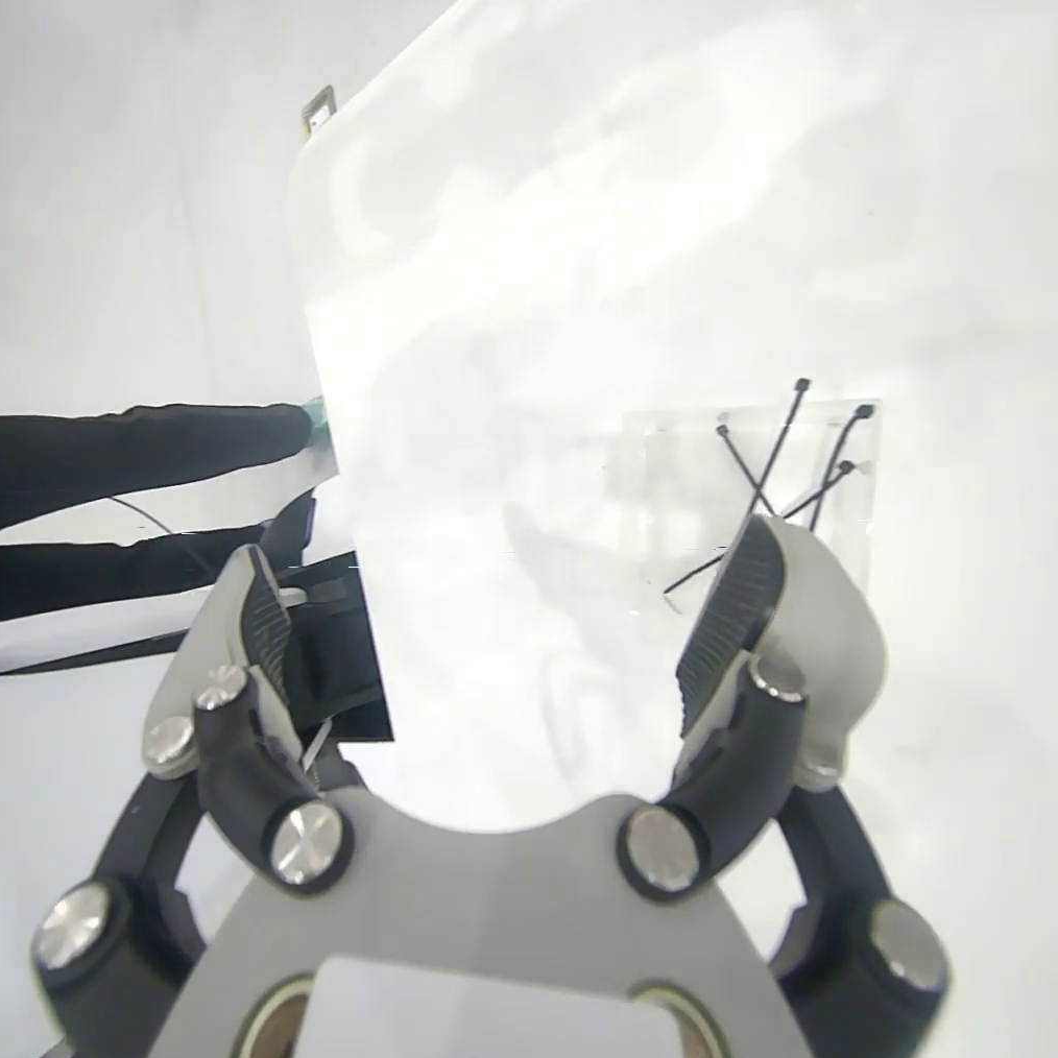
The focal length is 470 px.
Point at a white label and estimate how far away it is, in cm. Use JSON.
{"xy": [386, 1031], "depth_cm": 4.3}
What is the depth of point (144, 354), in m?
1.676
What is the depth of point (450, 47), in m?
0.288
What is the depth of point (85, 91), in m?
1.779
